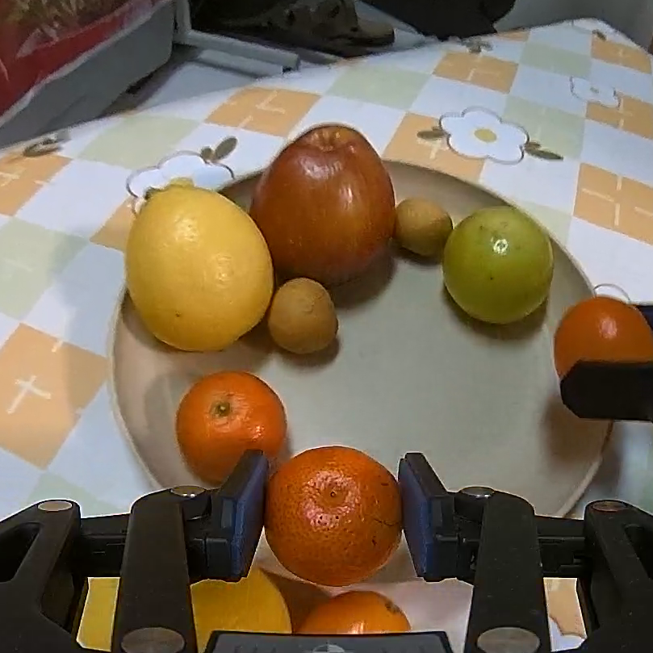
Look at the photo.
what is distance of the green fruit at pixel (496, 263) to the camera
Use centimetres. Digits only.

23.3

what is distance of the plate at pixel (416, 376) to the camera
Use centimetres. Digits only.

24.0

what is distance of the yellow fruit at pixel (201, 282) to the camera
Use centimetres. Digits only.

21.0

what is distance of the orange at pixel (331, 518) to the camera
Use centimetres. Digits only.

13.8

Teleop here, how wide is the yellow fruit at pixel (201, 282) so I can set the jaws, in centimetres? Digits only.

5.4

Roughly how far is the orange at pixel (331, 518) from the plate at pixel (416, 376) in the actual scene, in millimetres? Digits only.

111

